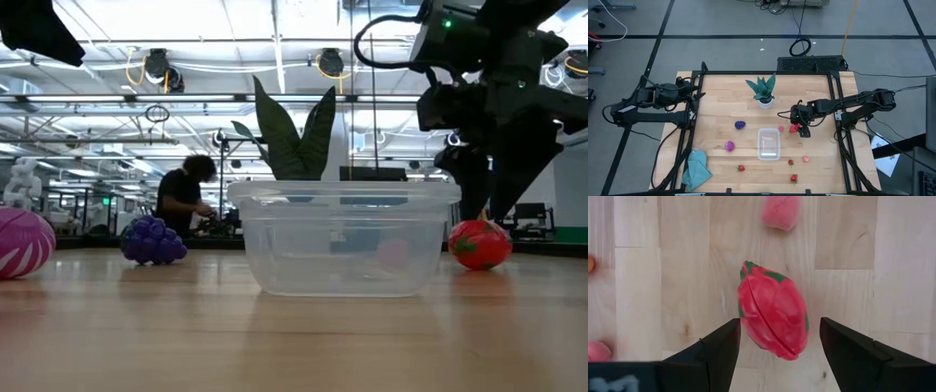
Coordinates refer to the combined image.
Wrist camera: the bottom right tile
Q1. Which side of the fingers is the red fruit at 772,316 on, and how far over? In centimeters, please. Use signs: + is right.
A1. -0.4

